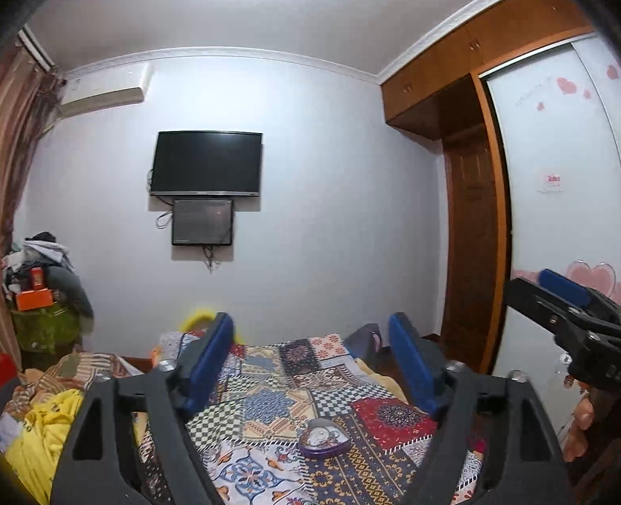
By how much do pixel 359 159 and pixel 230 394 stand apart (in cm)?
175.5

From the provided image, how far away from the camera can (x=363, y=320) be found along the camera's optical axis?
1.859 metres

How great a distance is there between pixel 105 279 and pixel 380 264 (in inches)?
80.39

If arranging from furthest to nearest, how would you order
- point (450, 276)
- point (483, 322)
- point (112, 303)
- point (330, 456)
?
point (450, 276), point (483, 322), point (112, 303), point (330, 456)

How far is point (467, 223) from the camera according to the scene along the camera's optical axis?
180.8cm

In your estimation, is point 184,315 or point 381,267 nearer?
point 184,315

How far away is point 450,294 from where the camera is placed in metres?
1.988

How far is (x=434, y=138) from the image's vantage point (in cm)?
201.5

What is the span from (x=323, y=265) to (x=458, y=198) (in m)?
1.379

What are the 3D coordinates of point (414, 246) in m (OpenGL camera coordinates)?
(0.907, 0.054, -2.003)

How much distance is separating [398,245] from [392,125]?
1.071m

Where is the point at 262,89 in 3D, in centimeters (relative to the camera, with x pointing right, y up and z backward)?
(-35.7, 120.9, -151.4)

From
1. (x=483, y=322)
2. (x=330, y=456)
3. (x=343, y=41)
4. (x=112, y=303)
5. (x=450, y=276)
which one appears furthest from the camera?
(x=450, y=276)

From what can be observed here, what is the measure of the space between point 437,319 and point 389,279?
0.782 meters

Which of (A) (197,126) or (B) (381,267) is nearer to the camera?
(A) (197,126)

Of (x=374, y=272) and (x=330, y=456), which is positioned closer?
(x=330, y=456)

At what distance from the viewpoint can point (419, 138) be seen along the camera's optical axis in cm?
200.3

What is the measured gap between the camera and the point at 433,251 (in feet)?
6.871

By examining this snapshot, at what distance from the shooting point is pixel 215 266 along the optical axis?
4.864 feet

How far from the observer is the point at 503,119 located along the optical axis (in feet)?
2.863

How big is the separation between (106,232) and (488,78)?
2.565 m

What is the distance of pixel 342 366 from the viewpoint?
848 millimetres

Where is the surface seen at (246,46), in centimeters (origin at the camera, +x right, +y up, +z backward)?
(-51.5, 163.3, -138.7)
